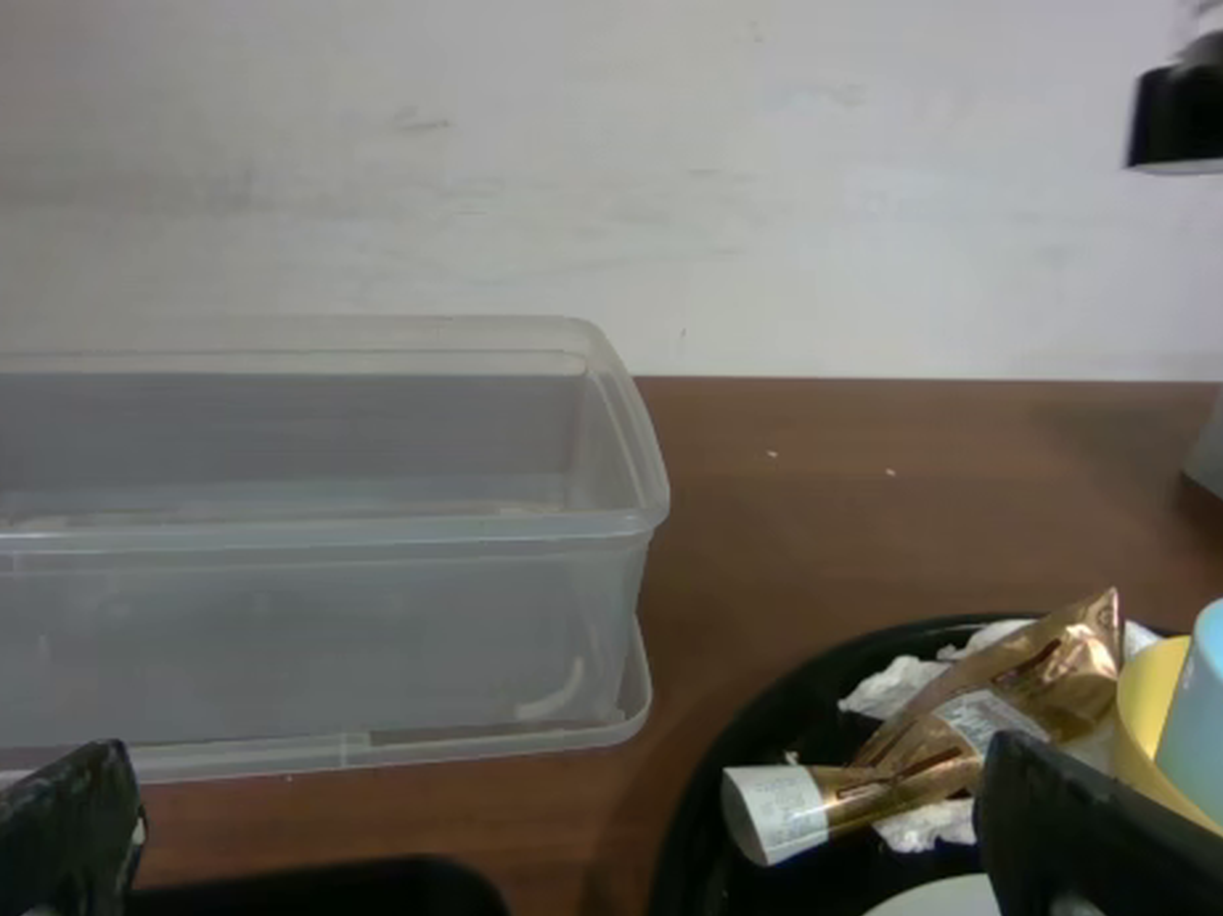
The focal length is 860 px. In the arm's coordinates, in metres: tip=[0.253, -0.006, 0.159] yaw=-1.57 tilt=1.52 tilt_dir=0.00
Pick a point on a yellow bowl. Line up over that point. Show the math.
Yellow bowl: at (1150, 679)
Where the gripper would land: below the image
Offset right in the image: about 0.210 m
Offset up in the image: about 0.160 m
Image right, in the arm's axes = (cos(yaw), sin(yaw)) = (cos(-1.57), sin(-1.57)) = (0.001, -1.000)
Image up, in the arm's axes = (-sin(yaw), cos(yaw)) = (1.000, 0.001)
Move = offset right * image right + offset up * image up = 0.210 * (0.001, -1.000) + 0.160 * (1.000, 0.001) = (0.160, -0.210) m
Goal = tip + move = (0.253, -0.006) + (0.160, -0.210) = (0.413, -0.216) m
Distance to move = sqrt(0.160^2 + (-0.210)^2) = 0.264 m
Lined up before the move (within 0.02 m)? 0.264 >= 0.02, so no
